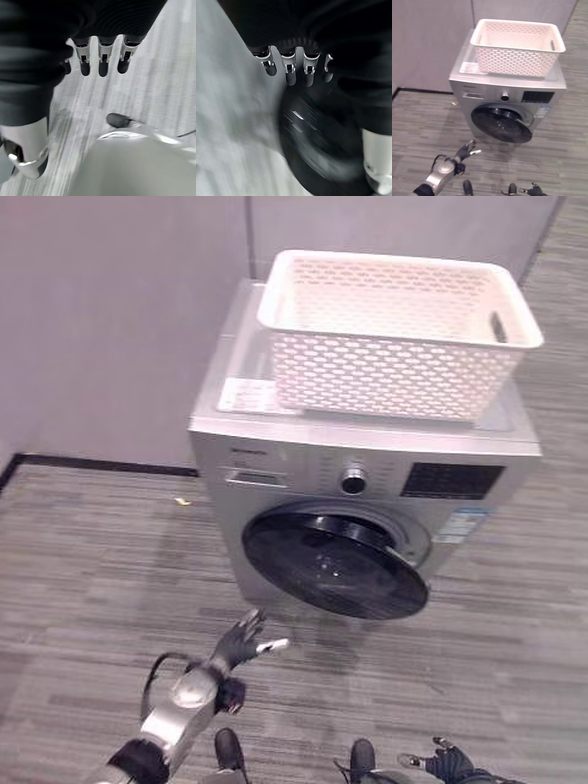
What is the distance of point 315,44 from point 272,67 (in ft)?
0.41

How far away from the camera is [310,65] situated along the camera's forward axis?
15.3cm

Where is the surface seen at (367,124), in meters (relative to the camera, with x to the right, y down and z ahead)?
(0.047, 0.017, 0.077)

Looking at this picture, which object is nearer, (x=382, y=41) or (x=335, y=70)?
(x=382, y=41)

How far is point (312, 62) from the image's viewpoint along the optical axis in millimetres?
146

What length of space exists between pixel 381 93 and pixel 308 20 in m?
0.05

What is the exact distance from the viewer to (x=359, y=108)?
7.5 cm

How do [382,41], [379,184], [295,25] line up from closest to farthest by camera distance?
[382,41] → [295,25] → [379,184]

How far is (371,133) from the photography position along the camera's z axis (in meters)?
0.08

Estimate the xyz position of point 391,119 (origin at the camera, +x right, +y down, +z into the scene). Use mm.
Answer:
(51, 11, 64)

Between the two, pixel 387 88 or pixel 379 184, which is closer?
pixel 387 88

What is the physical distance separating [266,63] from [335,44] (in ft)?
0.42

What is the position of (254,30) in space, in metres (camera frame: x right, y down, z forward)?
(-0.023, -0.039, 0.080)

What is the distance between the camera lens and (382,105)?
0.06 m

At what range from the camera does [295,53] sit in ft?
0.51

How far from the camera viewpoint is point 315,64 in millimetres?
150

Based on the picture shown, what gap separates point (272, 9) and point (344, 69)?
0.04m

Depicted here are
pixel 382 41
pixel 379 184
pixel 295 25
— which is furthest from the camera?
pixel 379 184

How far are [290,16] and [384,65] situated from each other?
4.9 centimetres

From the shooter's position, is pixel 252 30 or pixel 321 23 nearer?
pixel 321 23

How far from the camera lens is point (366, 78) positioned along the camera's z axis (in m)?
0.06

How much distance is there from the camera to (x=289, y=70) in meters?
0.19

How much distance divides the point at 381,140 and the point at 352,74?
0.159ft
